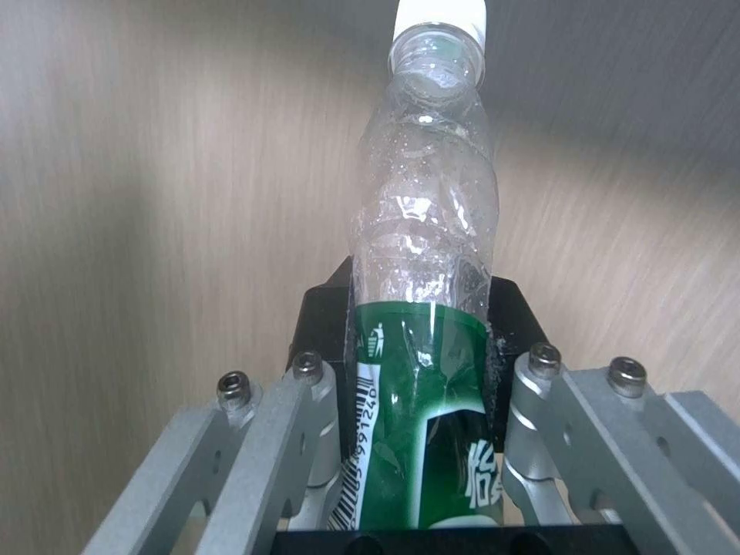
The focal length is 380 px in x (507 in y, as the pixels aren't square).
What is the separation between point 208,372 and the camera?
0.24 meters

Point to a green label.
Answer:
(420, 308)
